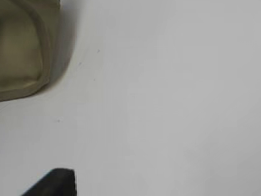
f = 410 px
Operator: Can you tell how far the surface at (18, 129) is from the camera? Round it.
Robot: 17in
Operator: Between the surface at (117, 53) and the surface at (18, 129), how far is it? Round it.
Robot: 5in
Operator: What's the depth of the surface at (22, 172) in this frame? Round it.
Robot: 16in
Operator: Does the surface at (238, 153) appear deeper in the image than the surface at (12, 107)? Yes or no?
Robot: no
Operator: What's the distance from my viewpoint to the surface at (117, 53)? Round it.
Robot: 18in
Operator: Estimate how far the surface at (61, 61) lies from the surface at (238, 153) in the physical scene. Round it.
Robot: 9in
